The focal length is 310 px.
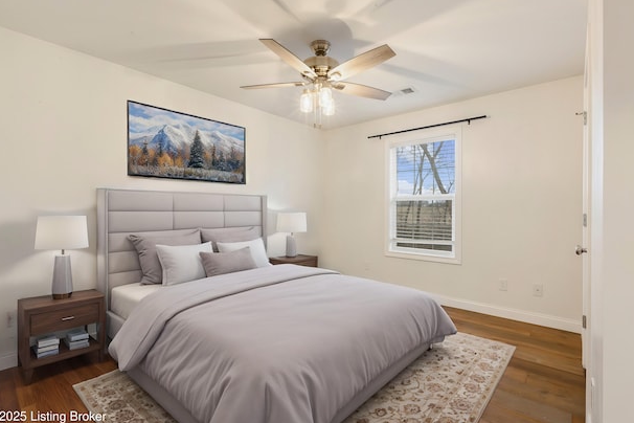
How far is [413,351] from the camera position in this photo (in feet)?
7.75

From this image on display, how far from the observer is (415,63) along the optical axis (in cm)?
287

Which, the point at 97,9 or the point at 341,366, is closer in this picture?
the point at 341,366

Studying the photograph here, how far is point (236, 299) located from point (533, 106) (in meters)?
3.60

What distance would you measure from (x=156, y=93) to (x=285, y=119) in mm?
1809

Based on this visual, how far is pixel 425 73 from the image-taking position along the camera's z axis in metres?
3.08

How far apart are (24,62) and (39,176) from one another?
909 millimetres

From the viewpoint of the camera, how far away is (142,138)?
318 centimetres

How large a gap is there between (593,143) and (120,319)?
3.38 m

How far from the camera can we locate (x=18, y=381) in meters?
2.24

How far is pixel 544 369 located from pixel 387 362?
1.46 meters

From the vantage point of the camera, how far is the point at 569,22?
7.22 ft

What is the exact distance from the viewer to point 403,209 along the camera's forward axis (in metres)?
4.49

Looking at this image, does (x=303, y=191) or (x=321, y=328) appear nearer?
(x=321, y=328)

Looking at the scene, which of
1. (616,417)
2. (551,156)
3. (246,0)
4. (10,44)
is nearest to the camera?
(616,417)

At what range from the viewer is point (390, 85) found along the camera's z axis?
11.0 ft

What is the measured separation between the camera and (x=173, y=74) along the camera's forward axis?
10.5ft

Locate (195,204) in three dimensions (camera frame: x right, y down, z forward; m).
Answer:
(-1.36, -0.08, 3.48)

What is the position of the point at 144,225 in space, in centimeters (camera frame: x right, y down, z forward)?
(-171, 14, 310)

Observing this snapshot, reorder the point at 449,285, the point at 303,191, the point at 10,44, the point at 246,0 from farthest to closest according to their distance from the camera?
1. the point at 303,191
2. the point at 449,285
3. the point at 10,44
4. the point at 246,0

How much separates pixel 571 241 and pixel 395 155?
91.4 inches

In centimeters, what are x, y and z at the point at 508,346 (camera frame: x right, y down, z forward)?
(176, 123, 277)

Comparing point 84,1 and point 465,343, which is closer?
point 84,1
